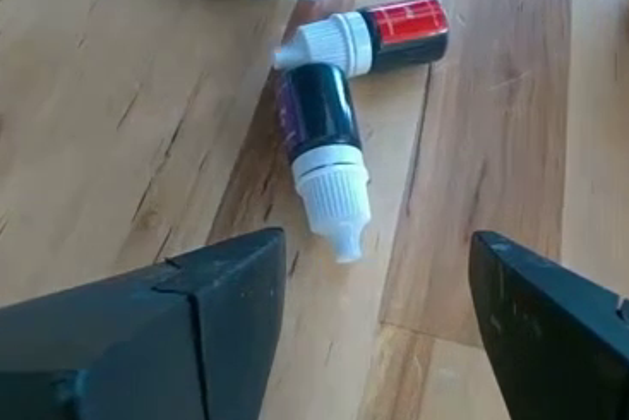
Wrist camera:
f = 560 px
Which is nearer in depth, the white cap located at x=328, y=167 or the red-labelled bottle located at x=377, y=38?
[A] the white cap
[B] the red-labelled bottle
[A] the white cap
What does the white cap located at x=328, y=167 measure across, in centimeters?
1.5 centimeters
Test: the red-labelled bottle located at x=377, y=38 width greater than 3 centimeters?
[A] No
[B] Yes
[A] No
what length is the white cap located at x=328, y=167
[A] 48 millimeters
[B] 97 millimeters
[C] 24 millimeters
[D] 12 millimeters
[C] 24 millimeters
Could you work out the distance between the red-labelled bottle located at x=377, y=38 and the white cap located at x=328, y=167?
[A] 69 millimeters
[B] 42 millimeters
[B] 42 millimeters
